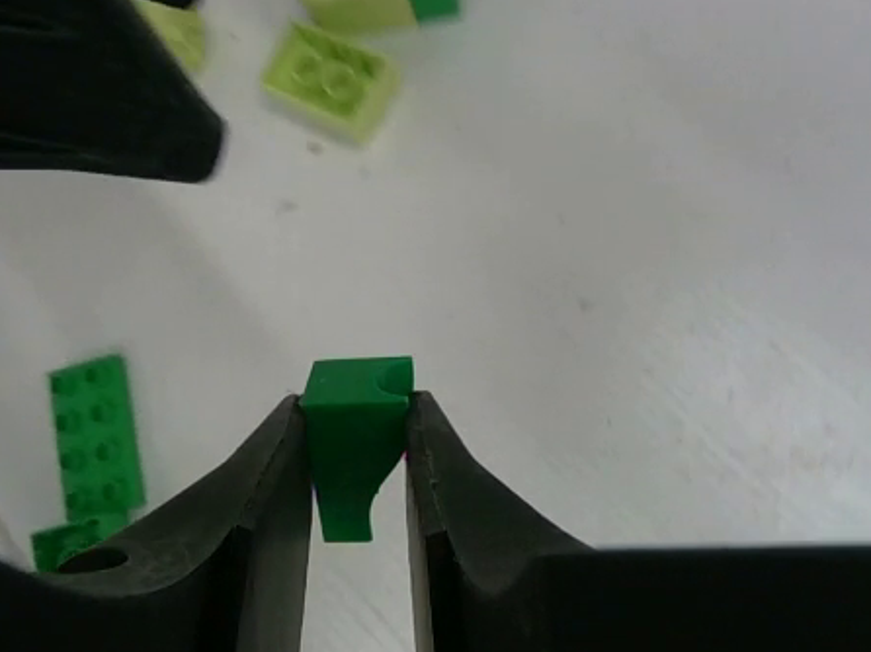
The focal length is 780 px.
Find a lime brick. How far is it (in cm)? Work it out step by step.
Location: (338, 82)
Edge pixels: (276, 54), (386, 109)
Size in pixels = √((386 - 276)² + (109 - 54)²) = 123 px
Physical size ≈ 5.2 cm
Depth = focal length · physical size / size in pixels = 780 · 5.2 / 123 = 33.0 cm
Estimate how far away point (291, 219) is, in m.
0.322
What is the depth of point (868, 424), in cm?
26.2
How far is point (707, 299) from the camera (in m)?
0.281
